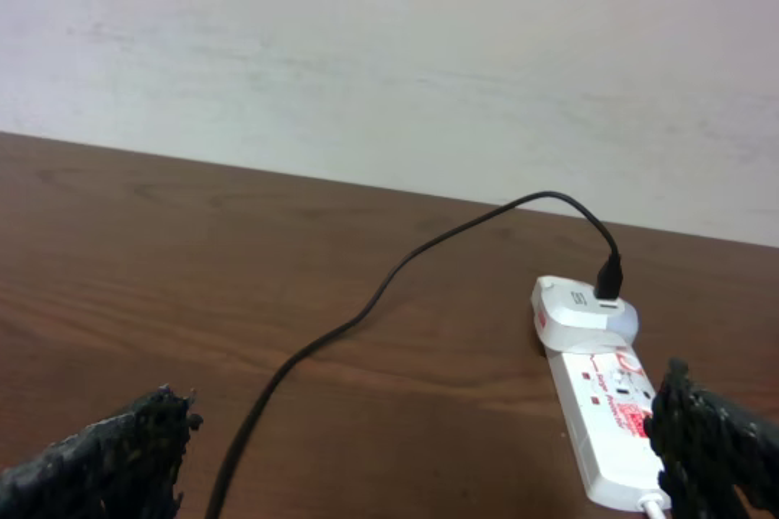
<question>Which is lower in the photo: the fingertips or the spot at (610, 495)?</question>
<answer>the spot at (610, 495)</answer>
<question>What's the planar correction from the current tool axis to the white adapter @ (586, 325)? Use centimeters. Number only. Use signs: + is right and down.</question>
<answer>12.3, 10.7</answer>
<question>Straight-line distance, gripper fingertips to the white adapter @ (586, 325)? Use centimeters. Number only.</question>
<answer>26.2</answer>
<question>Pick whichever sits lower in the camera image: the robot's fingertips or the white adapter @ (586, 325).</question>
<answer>the robot's fingertips</answer>
